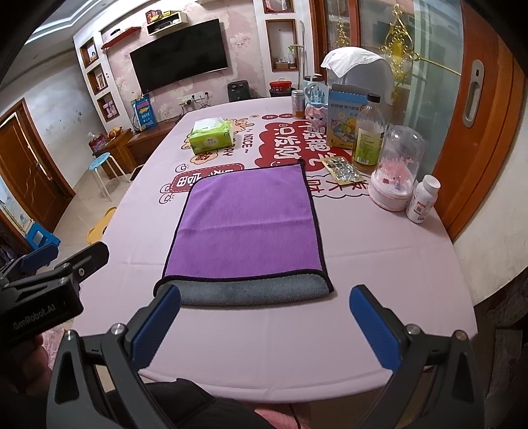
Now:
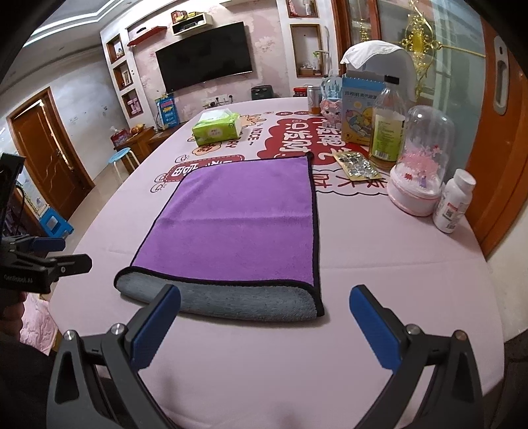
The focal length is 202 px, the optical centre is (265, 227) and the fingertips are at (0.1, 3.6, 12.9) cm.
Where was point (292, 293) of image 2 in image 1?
[309, 278]
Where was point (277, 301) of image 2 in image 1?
[300, 285]
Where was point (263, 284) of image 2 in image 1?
[287, 274]
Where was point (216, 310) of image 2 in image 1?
[256, 299]
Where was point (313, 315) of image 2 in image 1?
[326, 292]
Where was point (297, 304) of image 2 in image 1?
[314, 285]
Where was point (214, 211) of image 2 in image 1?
[230, 220]
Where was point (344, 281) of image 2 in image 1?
[344, 266]
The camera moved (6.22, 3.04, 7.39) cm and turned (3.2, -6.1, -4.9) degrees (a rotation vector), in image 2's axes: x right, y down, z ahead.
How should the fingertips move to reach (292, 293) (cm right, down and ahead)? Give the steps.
In image 1: (309, 278)
Lens distortion: small
Corrected for the turn = (309, 278) rotated by (-3.2, 6.1, 4.9) degrees = (328, 297)
Parallax in x = 328 − 292 = 36 px
Pixels from centre = 328 − 265 = 63 px
Depth = (focal length × move right − pixels from centre × move ahead) ÷ parallax = (202 × 6.22 − 63 × 7.39) ÷ 36 = (1256.44 − 465.57) ÷ 36 = 790.87 ÷ 36 = 22.0 cm
Right of the camera ≈ 3.1 cm
Down from the camera ≈ 7.6 cm
From the fingertips = (right, down, depth) − fingertips = (3.1, 7.6, 22.0) − (0.1, 3.6, 12.9) = (3.0, 4.0, 9.1) cm
Would the fingertips close on that exact spot? no
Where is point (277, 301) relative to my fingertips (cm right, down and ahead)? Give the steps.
In image 1: (300, 285)
Lens distortion: small
Corrected for the turn = (300, 285) rotated by (-3.2, 6.1, 4.9) degrees = (318, 303)
Parallax in x = 318 − 277 = 41 px
Pixels from centre = 318 − 265 = 53 px
Depth = (focal length × move right − pixels from centre × move ahead) ÷ parallax = (202 × 6.22 − 53 × 7.39) ÷ 41 = (1256.44 − 391.67) ÷ 41 = 864.77 ÷ 41 = 21.1 cm
Right of the camera ≈ 1.3 cm
Down from the camera ≈ 8.2 cm
From the fingertips = (right, down, depth) − fingertips = (1.3, 8.2, 21.1) − (0.1, 3.6, 12.9) = (1.2, 4.6, 8.2) cm
Would the fingertips close on that exact spot? no
